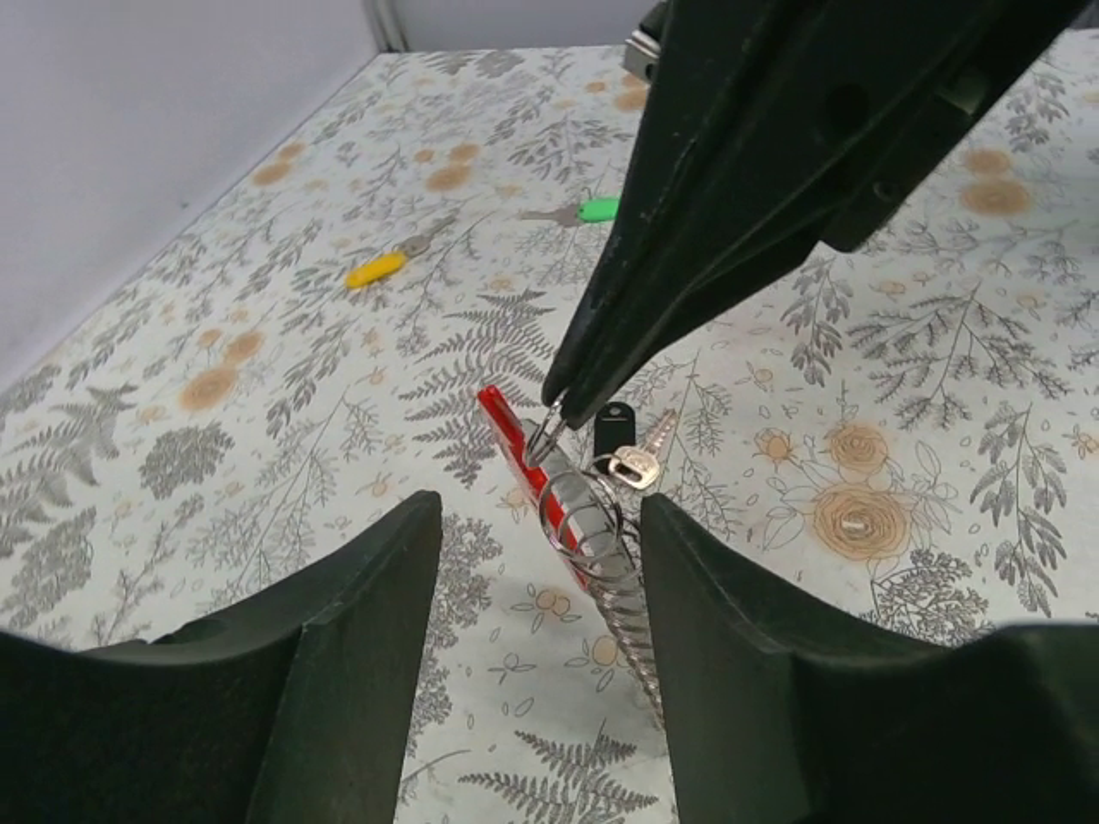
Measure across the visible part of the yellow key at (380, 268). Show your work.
Physical size ≈ 4.9 cm
Opposite edges: (346, 284), (406, 256)
Size in the image = sqrt((406 - 346)^2 + (284 - 256)^2) = 66 px
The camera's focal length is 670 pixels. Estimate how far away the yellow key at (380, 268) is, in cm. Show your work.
Depth = focal length * physical size / size in the image = 670 * 4.9 / 66 = 49.7 cm
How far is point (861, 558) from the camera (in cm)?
28.7
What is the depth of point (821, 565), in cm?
28.9
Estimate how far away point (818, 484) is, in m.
0.314
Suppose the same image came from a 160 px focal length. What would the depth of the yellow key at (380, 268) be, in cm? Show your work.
Depth = focal length * physical size / size in the image = 160 * 4.9 / 66 = 11.9 cm
